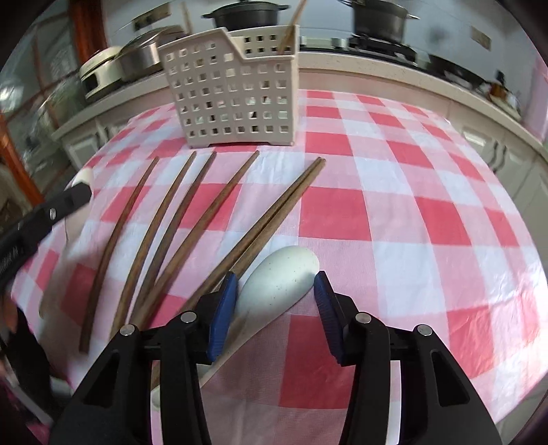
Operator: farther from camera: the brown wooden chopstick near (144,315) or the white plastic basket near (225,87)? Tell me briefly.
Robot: The white plastic basket, I'd say.
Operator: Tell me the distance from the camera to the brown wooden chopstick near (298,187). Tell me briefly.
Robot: Depth: 185 millimetres.
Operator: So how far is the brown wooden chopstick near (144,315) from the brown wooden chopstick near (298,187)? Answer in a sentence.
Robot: I get 163 millimetres.
